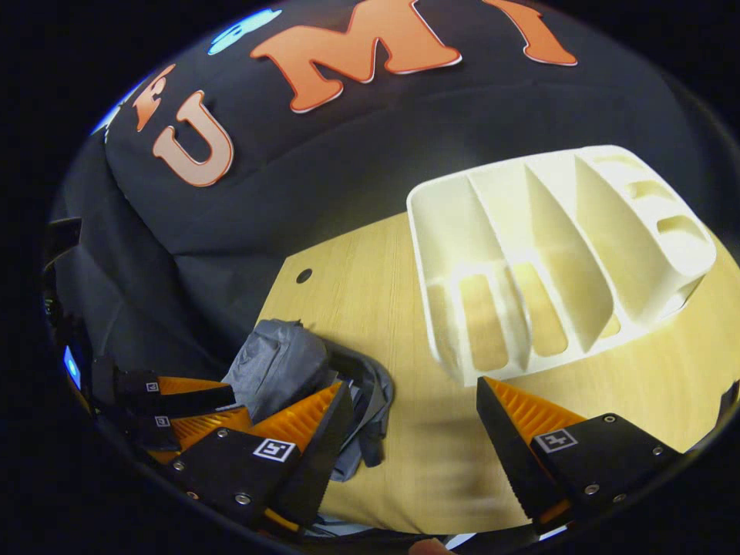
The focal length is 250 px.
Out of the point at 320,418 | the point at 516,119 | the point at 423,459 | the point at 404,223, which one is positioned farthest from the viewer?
the point at 404,223

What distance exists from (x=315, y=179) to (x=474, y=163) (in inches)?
14.60

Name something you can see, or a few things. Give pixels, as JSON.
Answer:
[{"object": "schoolbag", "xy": [287, 362]}]

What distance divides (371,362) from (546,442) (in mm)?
322

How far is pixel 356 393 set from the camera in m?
0.30

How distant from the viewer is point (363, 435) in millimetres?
274

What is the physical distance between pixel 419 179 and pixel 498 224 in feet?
0.97

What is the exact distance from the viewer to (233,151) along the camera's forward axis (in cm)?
45.1

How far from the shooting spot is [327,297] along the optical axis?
0.55 metres

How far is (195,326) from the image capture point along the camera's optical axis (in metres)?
0.78

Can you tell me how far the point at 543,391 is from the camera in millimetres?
214

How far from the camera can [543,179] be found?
0.23m

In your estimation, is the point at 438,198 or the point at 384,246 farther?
the point at 384,246

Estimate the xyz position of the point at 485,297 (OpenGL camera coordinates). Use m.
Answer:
(0.171, -0.034, -0.338)

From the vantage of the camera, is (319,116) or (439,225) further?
(319,116)

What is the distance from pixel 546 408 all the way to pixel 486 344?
0.750 ft

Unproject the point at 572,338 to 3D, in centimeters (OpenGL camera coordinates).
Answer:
(26.1, -9.0, -23.2)

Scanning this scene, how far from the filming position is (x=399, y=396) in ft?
1.01
